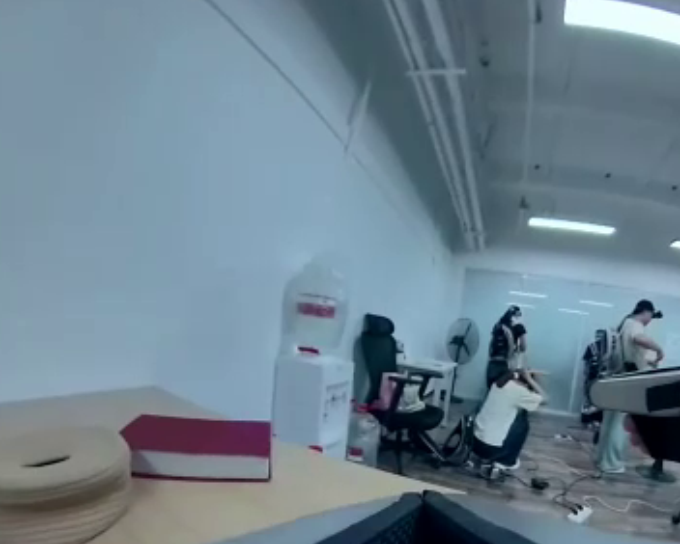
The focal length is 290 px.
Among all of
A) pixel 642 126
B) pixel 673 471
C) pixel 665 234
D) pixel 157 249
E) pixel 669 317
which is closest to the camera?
pixel 157 249

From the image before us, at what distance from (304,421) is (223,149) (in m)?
1.243

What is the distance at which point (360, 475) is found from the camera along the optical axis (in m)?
0.462

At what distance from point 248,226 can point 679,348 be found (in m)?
6.054

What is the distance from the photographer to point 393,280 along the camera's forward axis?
281.9 centimetres

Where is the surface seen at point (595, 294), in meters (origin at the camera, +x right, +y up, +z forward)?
(4.152, -0.132, 3.704)

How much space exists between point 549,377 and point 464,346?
1.564 m

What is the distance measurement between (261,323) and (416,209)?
8.138ft

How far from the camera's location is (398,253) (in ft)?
9.518

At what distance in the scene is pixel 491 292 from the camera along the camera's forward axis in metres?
4.672

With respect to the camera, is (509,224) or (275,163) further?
(509,224)

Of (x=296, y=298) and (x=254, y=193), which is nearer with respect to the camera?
(x=254, y=193)

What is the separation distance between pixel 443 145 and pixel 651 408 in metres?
2.875

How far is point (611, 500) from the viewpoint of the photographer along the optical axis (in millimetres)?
1090

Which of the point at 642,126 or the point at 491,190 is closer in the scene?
the point at 642,126

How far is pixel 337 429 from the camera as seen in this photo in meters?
1.420

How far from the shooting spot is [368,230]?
2324mm

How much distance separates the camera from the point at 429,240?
12.679ft

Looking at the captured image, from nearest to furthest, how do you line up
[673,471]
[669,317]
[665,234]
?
1. [673,471]
2. [669,317]
3. [665,234]

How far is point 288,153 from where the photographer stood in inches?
59.85

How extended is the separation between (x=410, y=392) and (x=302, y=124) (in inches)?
74.82

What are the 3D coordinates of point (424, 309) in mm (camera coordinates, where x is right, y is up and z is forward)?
(1115, -483, 3802)

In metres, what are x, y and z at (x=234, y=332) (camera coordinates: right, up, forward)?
(-0.461, -0.246, 1.264)
